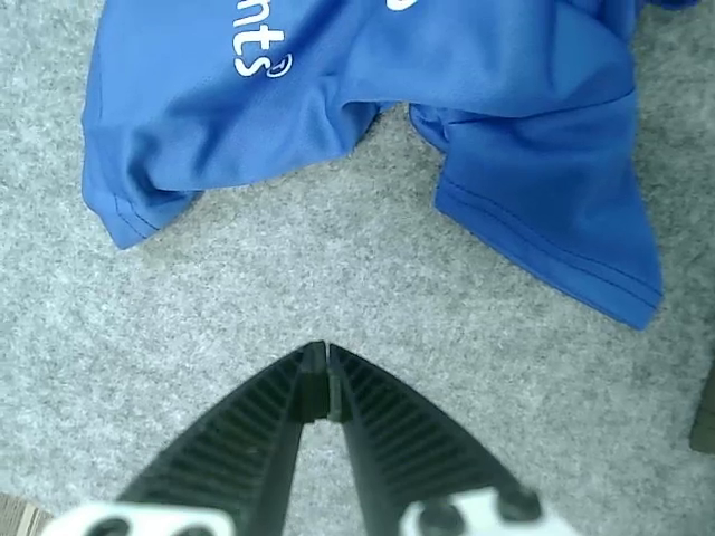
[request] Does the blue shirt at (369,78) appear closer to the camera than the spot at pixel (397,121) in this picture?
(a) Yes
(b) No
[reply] a
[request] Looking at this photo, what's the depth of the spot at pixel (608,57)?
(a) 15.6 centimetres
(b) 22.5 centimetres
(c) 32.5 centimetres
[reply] a
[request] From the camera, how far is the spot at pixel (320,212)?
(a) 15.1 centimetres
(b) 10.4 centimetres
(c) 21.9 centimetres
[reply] c
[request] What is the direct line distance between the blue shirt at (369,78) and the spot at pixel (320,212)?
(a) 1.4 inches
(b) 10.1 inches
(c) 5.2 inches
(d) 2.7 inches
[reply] d
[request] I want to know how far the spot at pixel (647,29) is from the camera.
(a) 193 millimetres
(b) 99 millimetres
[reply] a
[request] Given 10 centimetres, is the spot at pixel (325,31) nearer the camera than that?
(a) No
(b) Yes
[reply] a
